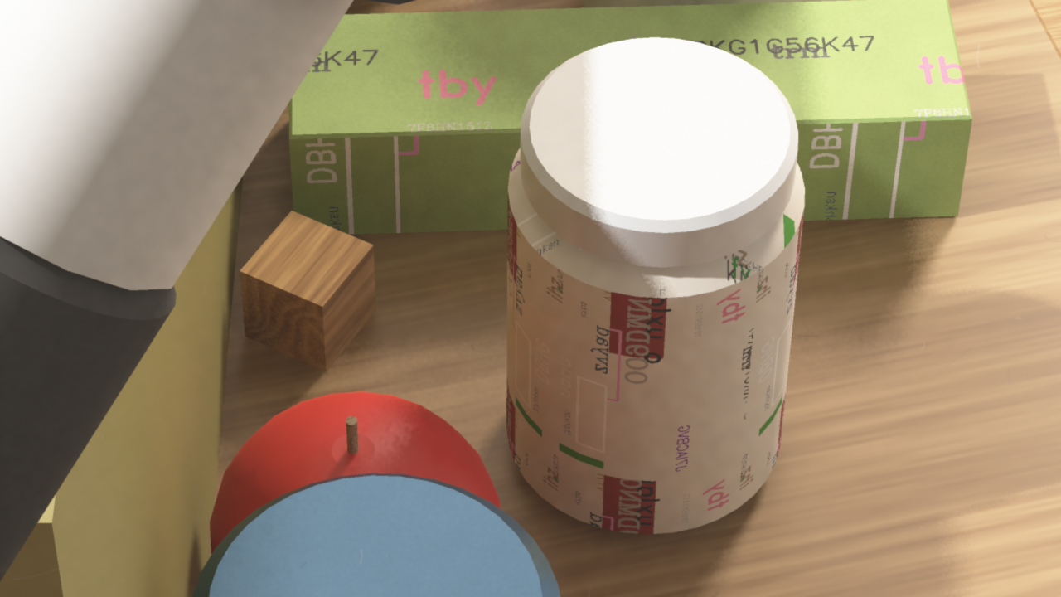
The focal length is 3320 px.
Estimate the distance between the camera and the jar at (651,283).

737 millimeters

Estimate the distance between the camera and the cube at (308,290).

827 millimeters

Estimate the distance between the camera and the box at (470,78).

861 millimeters

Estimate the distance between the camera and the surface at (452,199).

865 millimeters

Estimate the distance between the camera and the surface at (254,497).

742 millimeters

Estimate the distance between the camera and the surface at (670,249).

730 millimeters

